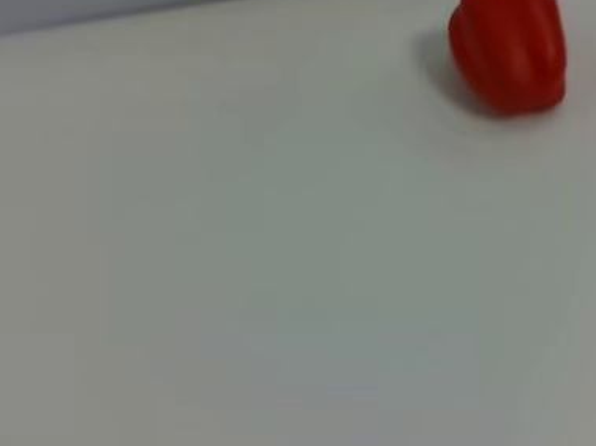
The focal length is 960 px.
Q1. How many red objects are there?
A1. Just one

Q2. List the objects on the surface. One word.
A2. Pepper

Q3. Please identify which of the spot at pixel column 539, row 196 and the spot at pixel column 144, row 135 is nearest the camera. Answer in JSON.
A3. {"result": "spot at pixel column 539, row 196"}

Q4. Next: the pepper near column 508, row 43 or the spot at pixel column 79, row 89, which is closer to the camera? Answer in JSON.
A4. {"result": "pepper near column 508, row 43"}

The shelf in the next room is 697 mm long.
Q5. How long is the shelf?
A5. 697 mm

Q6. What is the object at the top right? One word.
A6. Pepper

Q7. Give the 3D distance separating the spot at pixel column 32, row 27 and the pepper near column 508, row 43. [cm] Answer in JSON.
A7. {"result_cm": 34.9}

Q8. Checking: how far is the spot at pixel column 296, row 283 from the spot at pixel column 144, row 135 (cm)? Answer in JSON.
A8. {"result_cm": 16.0}

